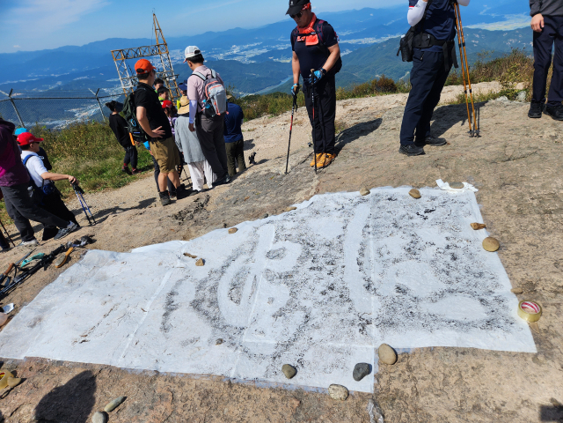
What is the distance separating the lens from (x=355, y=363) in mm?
2150

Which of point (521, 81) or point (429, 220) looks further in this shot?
point (521, 81)

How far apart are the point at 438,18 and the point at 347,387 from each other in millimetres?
4149

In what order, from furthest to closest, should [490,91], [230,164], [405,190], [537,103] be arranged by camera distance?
[490,91]
[230,164]
[537,103]
[405,190]

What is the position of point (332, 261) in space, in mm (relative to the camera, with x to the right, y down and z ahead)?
(497, 488, 3076)

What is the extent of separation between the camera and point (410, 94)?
4328 mm

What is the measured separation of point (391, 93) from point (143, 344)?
45.0 ft

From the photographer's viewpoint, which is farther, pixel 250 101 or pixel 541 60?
pixel 250 101

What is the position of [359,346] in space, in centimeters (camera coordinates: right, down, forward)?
(56, 97, 225)

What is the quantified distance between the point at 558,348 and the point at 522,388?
14.6 inches

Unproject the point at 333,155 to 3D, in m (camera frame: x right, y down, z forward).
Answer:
(0.86, -0.92, 5.17)

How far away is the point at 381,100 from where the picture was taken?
473 inches

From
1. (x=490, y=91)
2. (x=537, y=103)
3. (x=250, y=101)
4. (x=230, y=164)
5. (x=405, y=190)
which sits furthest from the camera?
(x=250, y=101)

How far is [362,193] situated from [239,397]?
258 cm

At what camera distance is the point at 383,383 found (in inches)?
79.1

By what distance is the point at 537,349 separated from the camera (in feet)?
6.29

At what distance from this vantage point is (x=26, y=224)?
5.02 meters

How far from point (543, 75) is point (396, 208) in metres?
3.00

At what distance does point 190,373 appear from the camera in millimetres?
2332

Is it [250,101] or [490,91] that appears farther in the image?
[250,101]

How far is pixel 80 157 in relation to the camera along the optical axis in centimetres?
1091

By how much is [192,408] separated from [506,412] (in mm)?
1890

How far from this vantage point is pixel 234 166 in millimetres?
6914
